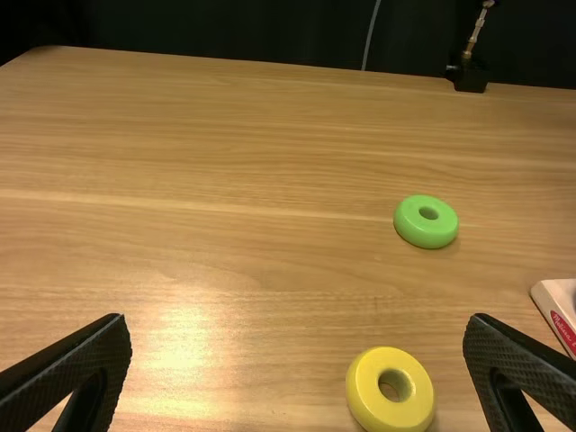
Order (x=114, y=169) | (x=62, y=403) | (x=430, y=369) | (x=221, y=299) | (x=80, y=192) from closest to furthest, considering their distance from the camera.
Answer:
(x=62, y=403), (x=430, y=369), (x=221, y=299), (x=80, y=192), (x=114, y=169)

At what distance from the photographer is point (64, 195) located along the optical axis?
30.7 centimetres

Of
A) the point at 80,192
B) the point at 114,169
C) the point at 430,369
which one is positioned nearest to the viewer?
the point at 430,369

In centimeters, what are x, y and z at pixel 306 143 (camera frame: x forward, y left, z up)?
(39.9, -1.7, 8.0)

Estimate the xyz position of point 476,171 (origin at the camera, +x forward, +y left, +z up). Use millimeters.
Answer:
(383, -203, 47)

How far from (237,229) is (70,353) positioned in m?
0.227

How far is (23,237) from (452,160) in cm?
41.6

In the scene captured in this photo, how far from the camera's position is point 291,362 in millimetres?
214

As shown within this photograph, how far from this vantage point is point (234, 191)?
1.076ft

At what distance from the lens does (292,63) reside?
24.29 inches

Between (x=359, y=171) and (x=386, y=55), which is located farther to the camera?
(x=386, y=55)

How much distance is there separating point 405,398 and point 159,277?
0.177 m

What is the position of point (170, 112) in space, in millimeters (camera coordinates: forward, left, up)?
(428, 147, 125)

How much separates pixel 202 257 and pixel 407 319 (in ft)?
0.509

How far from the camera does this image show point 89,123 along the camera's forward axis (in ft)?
1.304

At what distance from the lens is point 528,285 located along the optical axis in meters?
0.271

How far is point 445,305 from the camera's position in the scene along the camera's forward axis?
0.252m

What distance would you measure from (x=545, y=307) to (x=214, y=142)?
332mm

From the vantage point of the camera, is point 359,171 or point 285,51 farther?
point 285,51

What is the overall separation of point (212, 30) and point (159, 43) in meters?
0.100

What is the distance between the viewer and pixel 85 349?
0.068 metres

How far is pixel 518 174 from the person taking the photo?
38.5 centimetres

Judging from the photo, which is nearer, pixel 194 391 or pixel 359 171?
pixel 194 391
